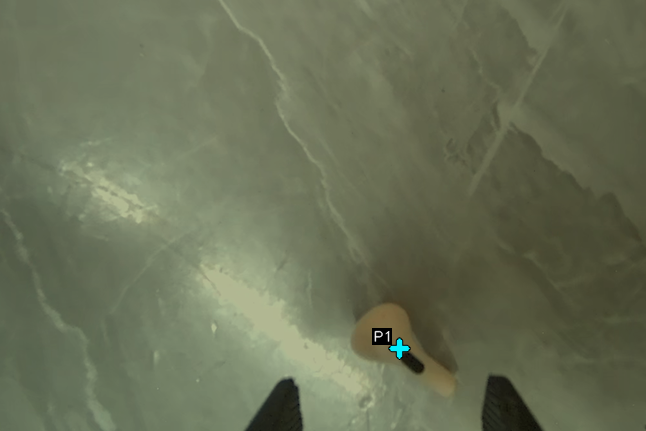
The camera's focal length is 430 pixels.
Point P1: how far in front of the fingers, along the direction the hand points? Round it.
2 centimetres
